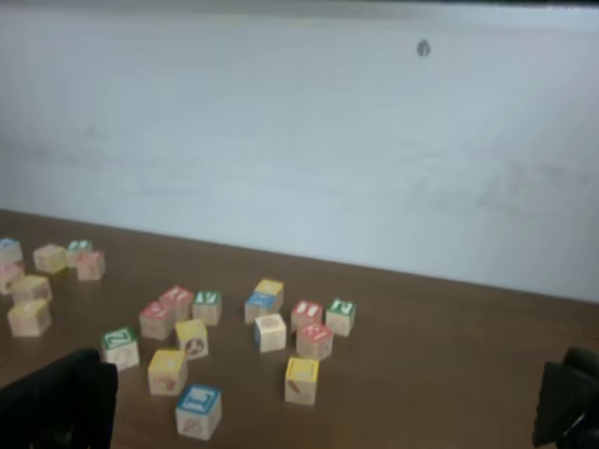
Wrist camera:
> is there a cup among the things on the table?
no, there's no cup on the table.
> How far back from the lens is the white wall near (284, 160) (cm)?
about 65.5 centimeters
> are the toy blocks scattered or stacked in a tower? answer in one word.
scattered
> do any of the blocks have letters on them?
yes, some of the blocks have letters on them.
